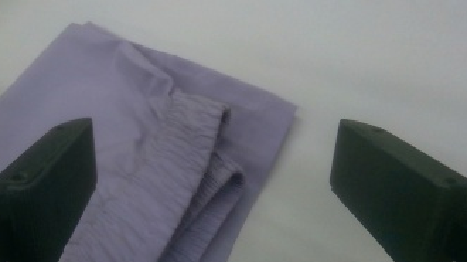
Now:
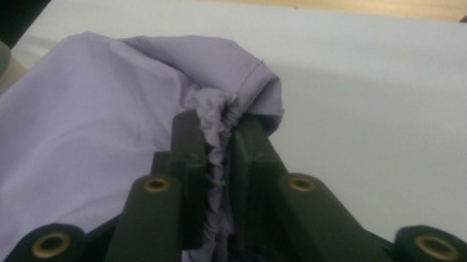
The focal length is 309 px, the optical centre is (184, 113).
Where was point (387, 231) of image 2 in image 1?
hidden
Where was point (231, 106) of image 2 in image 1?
moved
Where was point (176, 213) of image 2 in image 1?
on the gripper
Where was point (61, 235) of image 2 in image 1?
on the gripper
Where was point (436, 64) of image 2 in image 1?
[324, 2]
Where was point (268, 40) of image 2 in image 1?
out of view
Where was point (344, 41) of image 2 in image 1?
out of view
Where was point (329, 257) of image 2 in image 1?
on the gripper
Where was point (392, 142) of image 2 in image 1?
[272, 65]
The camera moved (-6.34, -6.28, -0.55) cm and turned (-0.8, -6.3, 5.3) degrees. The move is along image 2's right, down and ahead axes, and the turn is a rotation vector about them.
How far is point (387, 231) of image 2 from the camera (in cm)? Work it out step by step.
Match in image 1: hidden, so can't triangulate
Depth: about 18.9 cm
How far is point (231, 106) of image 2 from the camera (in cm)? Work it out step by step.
Match in image 1: it moved, so can't triangulate
Depth: about 9.5 cm
